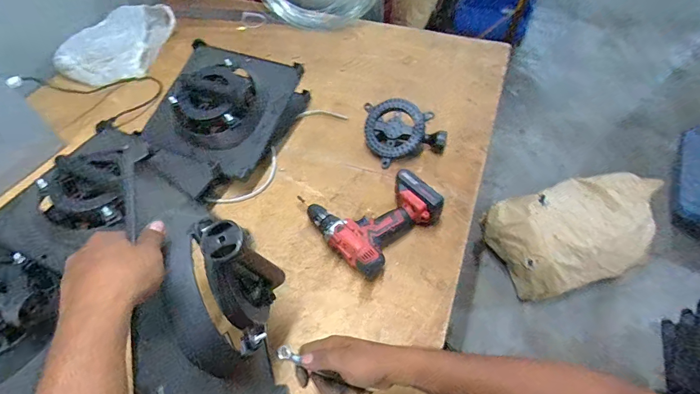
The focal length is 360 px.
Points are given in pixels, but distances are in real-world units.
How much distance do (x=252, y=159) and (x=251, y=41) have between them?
607 millimetres

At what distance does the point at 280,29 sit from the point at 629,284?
1.564 metres

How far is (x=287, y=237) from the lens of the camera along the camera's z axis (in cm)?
70.9

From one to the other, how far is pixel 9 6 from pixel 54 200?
66.2cm

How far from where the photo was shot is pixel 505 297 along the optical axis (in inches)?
57.16

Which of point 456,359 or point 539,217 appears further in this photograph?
point 539,217

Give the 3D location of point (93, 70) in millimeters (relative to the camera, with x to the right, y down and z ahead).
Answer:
(-729, -361, 1016)

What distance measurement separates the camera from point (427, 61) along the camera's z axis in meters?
1.032

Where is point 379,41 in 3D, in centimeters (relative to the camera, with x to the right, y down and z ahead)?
(8.9, -47.9, 109.6)

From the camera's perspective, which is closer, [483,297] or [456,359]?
[456,359]

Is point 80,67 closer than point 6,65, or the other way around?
point 6,65

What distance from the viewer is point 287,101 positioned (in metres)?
0.807

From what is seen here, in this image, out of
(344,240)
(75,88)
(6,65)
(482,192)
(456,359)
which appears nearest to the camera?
(456,359)

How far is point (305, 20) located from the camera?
113.6 centimetres

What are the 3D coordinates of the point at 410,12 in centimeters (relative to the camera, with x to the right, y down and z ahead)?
(35.3, -107.9, 208.4)

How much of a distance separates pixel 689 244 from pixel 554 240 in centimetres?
65.0

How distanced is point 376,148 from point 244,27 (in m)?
0.712

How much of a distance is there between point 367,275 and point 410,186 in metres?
0.185

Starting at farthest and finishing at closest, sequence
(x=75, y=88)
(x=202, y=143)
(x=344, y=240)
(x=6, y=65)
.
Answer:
(x=75, y=88), (x=6, y=65), (x=202, y=143), (x=344, y=240)

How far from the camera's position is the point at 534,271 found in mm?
1326

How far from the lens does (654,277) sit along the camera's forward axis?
4.299ft

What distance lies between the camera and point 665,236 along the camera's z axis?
4.881 feet

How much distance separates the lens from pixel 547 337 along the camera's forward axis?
139.9 cm
